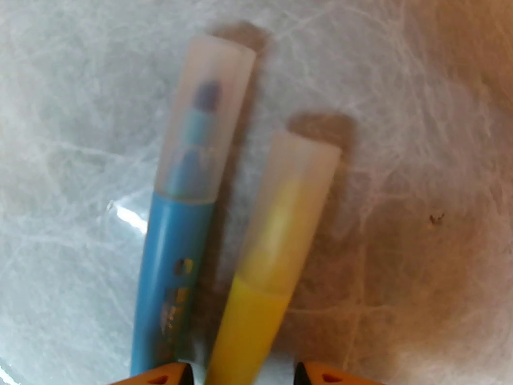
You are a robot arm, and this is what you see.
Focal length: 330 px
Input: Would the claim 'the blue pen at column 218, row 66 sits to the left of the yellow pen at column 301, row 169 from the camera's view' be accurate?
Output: Yes.
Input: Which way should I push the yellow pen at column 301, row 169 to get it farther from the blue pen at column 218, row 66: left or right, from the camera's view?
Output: Right.
